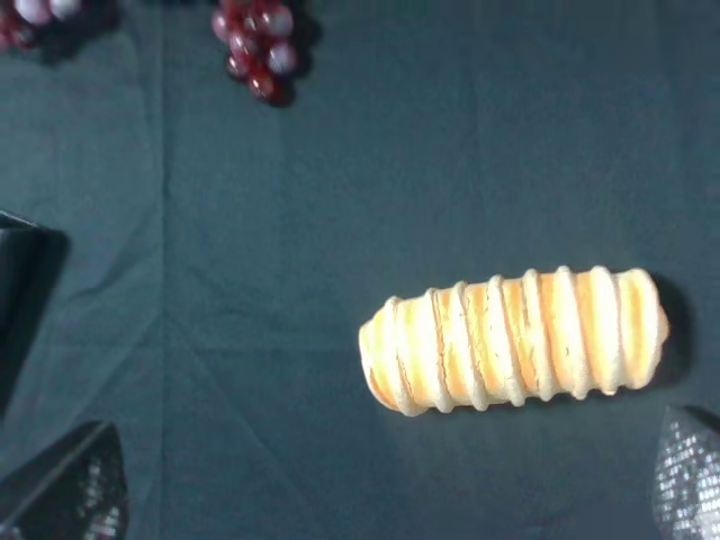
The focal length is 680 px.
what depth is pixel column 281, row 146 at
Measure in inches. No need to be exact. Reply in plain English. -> The camera's distance to pixel column 281, row 146 comes out to 16 inches.
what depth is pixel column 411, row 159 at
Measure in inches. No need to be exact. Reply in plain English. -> The camera's distance to pixel column 411, row 159 comes out to 15 inches.
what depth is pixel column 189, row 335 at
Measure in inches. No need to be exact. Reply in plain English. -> The camera's distance to pixel column 189, row 335 comes out to 17 inches.
